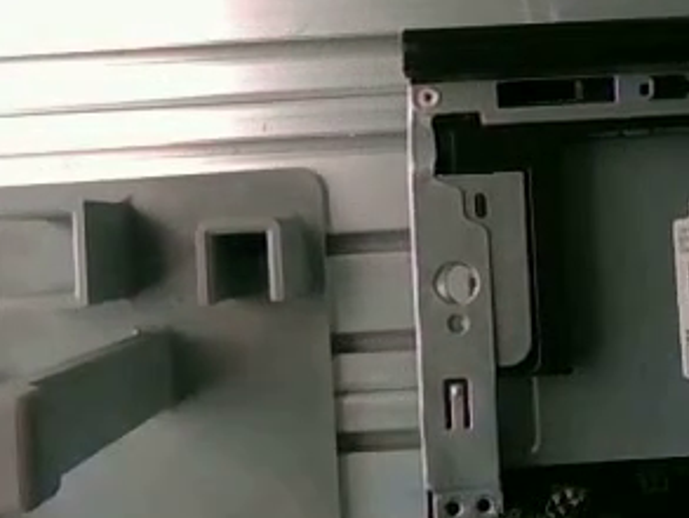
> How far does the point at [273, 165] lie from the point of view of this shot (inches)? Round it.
Roughly 15 in.
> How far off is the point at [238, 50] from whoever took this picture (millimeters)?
381 mm, roughly.
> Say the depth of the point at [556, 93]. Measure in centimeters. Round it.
It's 20 cm away.
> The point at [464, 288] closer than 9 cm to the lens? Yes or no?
No
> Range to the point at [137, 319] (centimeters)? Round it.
I'd say 38 cm.
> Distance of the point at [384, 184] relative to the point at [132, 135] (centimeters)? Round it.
About 10 cm apart.
